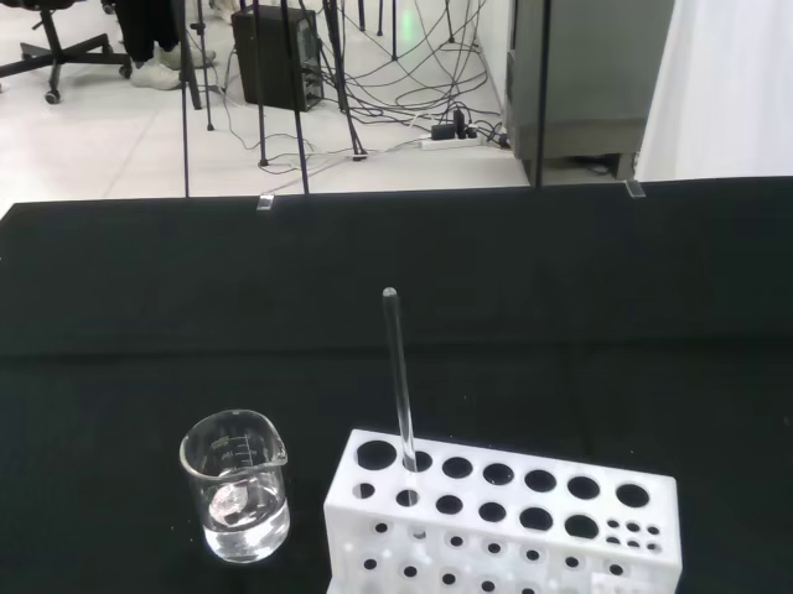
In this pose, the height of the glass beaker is 10 cm.
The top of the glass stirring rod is 25 cm above the work surface.
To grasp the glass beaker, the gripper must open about 6 cm.
